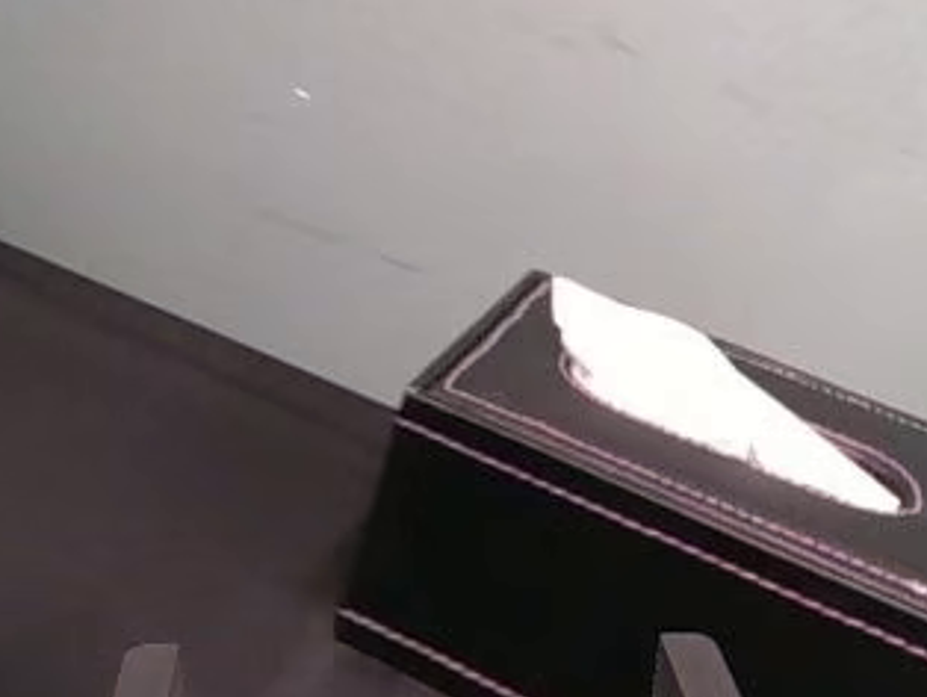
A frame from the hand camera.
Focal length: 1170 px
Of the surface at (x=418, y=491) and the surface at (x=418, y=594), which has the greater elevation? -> It's the surface at (x=418, y=491).
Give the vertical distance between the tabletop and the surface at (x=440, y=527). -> It's 0.056 m up.
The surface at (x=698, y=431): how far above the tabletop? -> Its height is 0.095 m.
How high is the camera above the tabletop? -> The camera is at 0.255 m.
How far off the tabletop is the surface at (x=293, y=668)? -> Its height is 0.000 m.
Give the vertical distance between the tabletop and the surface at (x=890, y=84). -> It's 0.155 m up.
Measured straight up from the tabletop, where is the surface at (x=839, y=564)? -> It's 0.094 m up.
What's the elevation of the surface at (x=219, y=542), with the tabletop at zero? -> Its height is 0.000 m.
